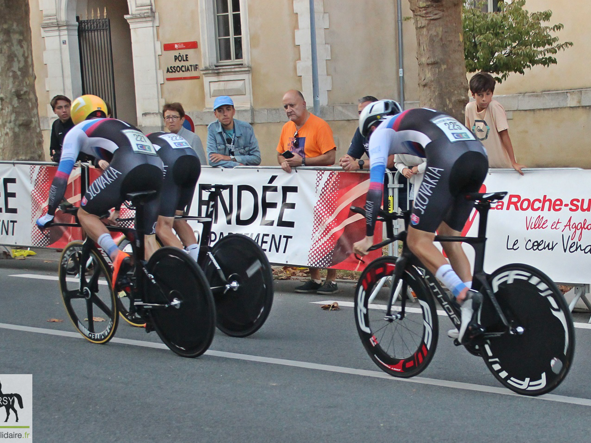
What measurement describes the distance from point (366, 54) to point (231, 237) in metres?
16.6

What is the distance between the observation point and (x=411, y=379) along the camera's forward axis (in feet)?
17.1

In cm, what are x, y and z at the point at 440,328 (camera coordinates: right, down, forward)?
(121, 89, 666)

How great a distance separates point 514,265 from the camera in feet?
15.1

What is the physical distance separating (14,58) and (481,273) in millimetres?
10819

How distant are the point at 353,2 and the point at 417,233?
699 inches

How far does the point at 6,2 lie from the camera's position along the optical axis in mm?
13300

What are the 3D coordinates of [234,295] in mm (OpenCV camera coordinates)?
(-483, 593, 6389)

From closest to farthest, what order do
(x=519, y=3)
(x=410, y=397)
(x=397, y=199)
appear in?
1. (x=410, y=397)
2. (x=397, y=199)
3. (x=519, y=3)

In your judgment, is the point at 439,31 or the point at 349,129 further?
the point at 349,129

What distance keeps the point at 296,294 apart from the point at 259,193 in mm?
1174

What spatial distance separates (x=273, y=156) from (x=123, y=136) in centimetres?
1628

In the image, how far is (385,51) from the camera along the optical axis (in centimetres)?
2219

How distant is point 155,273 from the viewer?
230 inches

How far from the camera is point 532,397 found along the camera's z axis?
469 cm

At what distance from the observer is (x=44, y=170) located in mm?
10185

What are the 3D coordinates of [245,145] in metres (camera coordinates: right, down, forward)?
(-0.59, -0.90, 9.44)

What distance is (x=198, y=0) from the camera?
21.8 metres

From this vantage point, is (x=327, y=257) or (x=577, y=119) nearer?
(x=327, y=257)

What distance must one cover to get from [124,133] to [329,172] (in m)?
2.85

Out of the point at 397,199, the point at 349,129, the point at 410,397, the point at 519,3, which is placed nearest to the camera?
the point at 410,397

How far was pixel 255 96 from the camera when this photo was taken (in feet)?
71.8
